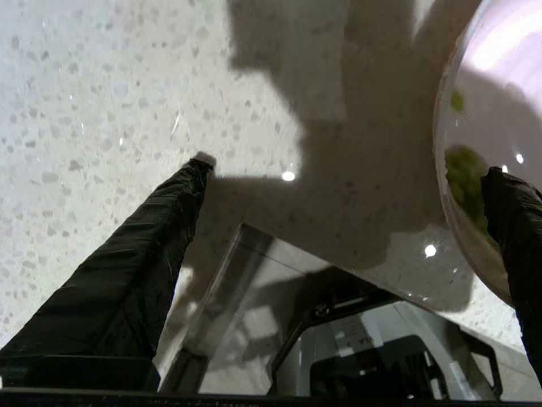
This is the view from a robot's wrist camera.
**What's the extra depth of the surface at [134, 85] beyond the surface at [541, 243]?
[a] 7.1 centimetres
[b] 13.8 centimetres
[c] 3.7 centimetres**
a

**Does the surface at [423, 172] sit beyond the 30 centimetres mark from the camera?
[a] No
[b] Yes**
a

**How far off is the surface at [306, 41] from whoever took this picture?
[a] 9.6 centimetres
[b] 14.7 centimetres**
b

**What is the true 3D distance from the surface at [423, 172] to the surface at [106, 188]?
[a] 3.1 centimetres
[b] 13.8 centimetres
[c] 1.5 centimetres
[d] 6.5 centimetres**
b

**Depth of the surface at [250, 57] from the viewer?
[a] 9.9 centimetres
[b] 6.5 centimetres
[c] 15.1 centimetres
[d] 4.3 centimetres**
c

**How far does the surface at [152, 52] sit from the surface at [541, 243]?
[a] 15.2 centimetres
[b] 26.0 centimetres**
a

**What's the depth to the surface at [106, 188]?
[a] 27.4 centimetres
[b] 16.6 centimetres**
b

